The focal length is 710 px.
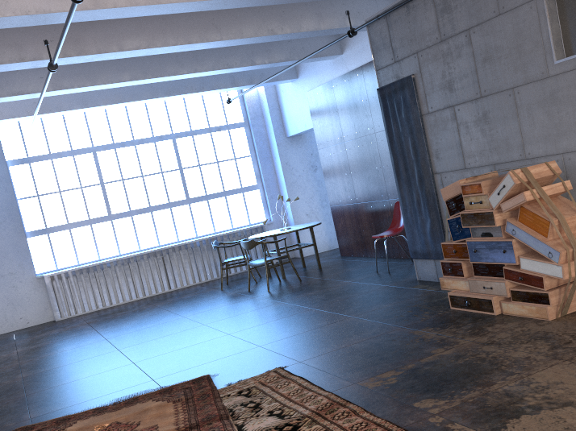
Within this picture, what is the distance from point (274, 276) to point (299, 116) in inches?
131

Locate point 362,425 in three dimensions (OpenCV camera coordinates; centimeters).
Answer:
(46, 131, 436)

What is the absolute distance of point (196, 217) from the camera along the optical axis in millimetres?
14715

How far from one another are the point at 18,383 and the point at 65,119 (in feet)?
22.0

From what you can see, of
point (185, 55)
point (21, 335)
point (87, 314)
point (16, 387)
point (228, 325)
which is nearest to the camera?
point (16, 387)

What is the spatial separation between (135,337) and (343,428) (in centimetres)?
582

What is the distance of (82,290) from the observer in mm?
13549

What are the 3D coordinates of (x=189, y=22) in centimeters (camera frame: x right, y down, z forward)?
(-118, -234, 898)

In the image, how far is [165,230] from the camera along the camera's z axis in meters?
14.5

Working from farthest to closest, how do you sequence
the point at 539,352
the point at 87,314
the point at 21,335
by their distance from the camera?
the point at 87,314 → the point at 21,335 → the point at 539,352

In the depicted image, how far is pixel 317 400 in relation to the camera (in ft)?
16.5

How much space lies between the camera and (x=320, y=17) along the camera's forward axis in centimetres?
962

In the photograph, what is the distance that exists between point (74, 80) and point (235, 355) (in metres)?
5.18

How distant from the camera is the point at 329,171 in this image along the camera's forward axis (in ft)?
43.6

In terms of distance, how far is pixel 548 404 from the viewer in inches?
158

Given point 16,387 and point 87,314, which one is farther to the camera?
point 87,314

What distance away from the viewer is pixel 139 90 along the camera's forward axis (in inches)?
500

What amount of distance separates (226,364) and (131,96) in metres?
6.98

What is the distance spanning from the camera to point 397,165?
29.4 feet

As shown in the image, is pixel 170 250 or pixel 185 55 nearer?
pixel 185 55

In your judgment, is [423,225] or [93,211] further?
[93,211]

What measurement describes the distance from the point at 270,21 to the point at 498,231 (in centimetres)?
455

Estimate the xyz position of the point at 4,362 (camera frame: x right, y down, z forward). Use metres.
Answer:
(-3.83, 2.00, 10.09)
